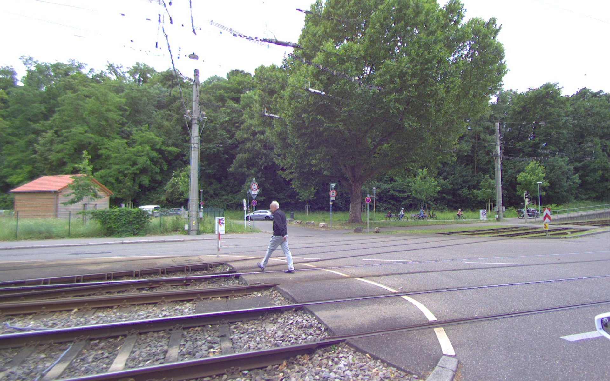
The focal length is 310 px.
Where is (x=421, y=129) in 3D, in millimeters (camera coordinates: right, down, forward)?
(9640, -5185, 26518)

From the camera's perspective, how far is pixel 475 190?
140ft

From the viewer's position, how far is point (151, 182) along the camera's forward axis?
51.1 metres

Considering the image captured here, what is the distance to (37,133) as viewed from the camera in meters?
52.5

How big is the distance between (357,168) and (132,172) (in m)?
36.8

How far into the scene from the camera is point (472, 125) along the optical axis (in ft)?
154

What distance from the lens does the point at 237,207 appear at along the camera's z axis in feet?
166

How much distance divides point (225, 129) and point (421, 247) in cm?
4854

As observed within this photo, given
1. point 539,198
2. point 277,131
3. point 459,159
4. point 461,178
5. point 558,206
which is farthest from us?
point 459,159

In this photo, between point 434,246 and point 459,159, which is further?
point 459,159

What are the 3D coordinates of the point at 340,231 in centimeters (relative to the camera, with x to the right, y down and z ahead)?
(226, 257, 2140)

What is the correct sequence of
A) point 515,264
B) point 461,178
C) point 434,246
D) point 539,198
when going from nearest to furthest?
point 515,264
point 434,246
point 539,198
point 461,178

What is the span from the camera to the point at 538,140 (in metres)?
50.0

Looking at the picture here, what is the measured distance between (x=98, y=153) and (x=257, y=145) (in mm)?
33320

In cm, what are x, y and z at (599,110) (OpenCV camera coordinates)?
(4367, -1188, 4678)

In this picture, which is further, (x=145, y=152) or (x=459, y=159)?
(x=459, y=159)

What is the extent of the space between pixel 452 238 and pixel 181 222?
1745cm

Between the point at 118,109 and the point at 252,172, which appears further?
the point at 118,109

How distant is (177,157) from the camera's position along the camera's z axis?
190 ft

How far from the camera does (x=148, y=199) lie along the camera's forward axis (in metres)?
50.7

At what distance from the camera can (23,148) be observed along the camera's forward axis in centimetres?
5756

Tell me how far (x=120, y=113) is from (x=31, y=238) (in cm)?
5160

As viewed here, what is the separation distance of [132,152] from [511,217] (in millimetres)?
52908
